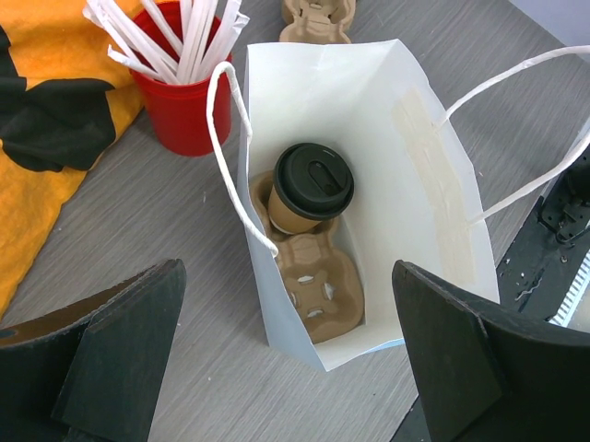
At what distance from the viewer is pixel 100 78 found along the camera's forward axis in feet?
1.25

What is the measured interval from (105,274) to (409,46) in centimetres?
58.3

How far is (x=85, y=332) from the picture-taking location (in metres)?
0.08

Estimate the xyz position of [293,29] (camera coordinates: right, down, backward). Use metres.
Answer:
(-0.003, -0.268, -0.500)

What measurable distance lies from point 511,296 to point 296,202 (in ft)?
1.20

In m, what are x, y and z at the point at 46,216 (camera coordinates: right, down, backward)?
(-0.286, -0.007, -0.411)

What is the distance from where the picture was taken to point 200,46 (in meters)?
0.39

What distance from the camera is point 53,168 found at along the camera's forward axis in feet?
1.28

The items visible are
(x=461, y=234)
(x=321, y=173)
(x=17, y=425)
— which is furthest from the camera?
(x=321, y=173)

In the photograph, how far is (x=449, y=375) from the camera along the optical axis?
9.7 centimetres

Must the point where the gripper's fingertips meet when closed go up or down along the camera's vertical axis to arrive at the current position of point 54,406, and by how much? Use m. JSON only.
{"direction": "down", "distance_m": 0.017}

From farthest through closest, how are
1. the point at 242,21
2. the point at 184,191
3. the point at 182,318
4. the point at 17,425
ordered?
1. the point at 184,191
2. the point at 182,318
3. the point at 242,21
4. the point at 17,425

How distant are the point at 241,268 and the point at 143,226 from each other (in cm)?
13.4

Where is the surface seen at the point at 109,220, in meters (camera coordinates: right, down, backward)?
(-0.234, -0.003, -0.451)

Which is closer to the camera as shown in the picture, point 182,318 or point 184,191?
point 182,318

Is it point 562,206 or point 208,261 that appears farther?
point 562,206

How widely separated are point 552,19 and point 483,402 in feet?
2.83

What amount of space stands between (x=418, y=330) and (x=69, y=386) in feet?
0.33

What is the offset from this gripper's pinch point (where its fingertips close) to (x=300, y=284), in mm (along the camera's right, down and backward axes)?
(9, 60, -308)

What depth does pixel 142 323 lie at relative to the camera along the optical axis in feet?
0.35

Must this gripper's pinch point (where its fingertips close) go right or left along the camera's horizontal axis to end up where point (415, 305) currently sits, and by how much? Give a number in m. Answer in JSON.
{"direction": "right", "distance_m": 0.044}

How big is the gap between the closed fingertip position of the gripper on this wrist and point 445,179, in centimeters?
17.0

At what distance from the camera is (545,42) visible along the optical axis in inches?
26.24

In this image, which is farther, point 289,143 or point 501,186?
point 501,186

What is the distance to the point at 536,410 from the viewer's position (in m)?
0.07

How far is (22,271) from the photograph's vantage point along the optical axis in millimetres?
397

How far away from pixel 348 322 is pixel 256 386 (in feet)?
0.44
